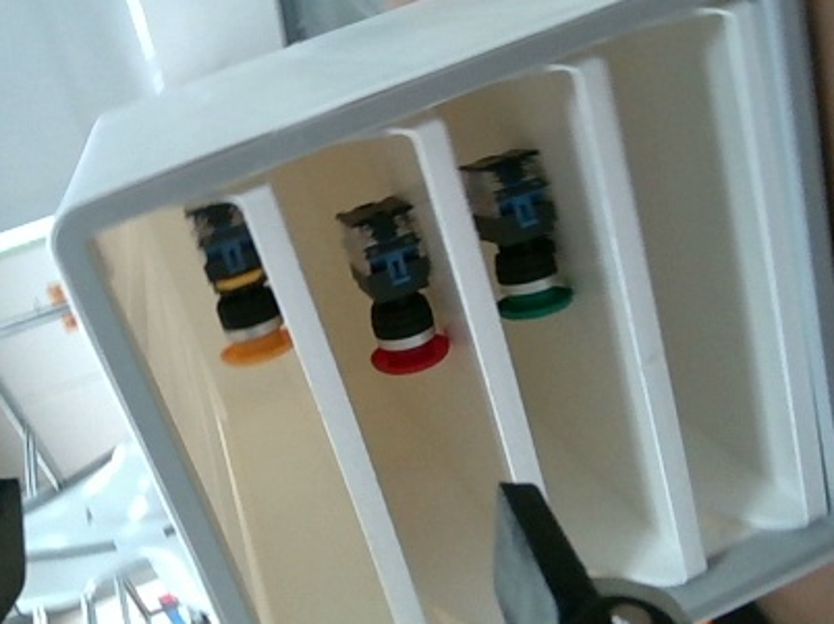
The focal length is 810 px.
<question>In image pixel coordinates, with x growing rightward, does the red-capped button seen at 401,326 have a smaller x value than the orange-capped button seen at 237,314?</question>
<answer>no</answer>
<question>To find the orange-capped button seen at 237,314 in a copy of this photo flipped top-to-bottom, should you look on the left or right?</question>
<answer>left</answer>
